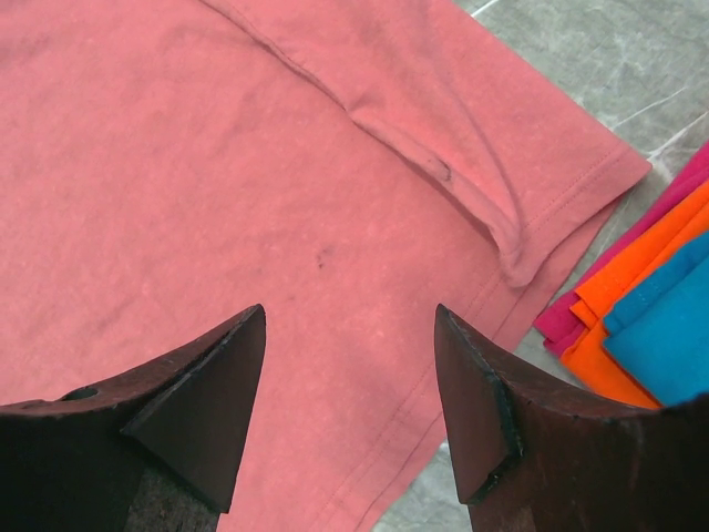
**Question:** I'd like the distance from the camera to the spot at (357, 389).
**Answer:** 24.7 centimetres

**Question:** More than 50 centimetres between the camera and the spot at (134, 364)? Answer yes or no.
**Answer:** no

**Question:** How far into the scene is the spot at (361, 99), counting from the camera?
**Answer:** 23.1 centimetres

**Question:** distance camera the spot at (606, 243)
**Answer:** 23.8 centimetres

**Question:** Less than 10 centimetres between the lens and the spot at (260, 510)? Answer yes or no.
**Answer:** no

